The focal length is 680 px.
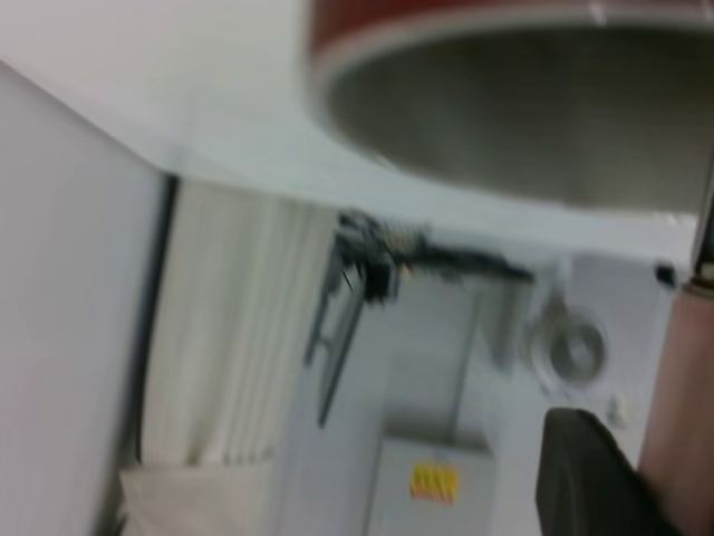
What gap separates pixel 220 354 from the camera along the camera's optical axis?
0.710m

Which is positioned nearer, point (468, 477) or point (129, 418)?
point (129, 418)

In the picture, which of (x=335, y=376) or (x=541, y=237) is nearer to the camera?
(x=541, y=237)

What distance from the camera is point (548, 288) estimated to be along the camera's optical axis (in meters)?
2.655

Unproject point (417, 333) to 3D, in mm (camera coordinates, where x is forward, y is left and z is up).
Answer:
(2991, -295, -263)

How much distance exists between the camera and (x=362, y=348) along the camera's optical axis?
3.003 metres

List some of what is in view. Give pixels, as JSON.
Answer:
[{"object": "pink handle", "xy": [682, 414]}]

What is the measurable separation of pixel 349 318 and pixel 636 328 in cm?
149.2

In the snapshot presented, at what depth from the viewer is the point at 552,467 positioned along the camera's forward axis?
11.5cm

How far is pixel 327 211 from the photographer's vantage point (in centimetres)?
79.0

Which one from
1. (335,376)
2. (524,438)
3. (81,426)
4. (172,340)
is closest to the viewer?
(81,426)

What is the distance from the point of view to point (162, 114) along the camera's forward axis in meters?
0.461

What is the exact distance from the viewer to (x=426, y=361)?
117.79 inches

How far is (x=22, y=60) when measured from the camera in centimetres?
39.5

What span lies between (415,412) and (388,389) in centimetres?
15.6

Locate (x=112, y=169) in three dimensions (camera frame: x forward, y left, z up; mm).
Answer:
(569, 199, 87)

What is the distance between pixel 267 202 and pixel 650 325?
2333 mm

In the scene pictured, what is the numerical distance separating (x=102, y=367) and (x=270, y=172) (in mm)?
240
